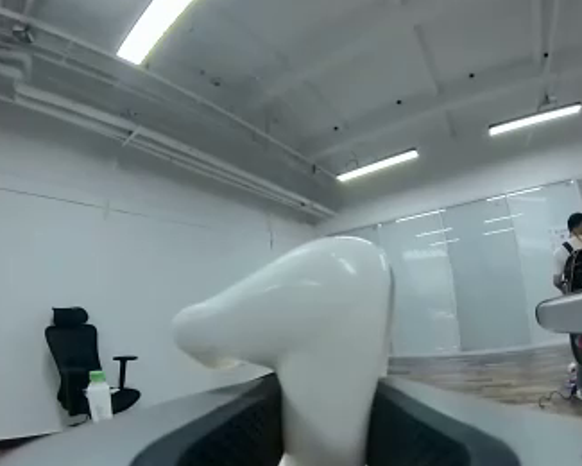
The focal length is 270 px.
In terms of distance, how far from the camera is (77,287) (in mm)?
2109

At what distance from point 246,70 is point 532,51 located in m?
3.660

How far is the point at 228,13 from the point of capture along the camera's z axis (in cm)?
226.5

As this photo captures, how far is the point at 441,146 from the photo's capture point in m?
4.178

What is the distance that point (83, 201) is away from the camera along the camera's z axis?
2306 millimetres

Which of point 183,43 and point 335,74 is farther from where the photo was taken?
point 335,74

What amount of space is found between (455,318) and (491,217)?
1680mm

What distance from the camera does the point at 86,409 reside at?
5.062ft

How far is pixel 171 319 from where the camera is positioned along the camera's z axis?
9.056 feet

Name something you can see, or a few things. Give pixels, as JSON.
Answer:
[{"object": "soap dish", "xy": [317, 353]}]

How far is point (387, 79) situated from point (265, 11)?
5.896 feet

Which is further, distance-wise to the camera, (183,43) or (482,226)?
(482,226)

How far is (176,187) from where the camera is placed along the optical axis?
3215mm

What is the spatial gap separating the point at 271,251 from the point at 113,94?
3000 mm

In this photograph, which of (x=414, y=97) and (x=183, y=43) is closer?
(x=183, y=43)

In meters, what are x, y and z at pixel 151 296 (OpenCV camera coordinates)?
(-1.478, 0.649, 2.656)

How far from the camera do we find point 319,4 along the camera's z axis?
2.230 metres

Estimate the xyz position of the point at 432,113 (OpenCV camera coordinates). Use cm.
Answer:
(197.6, -173.9, 338.7)
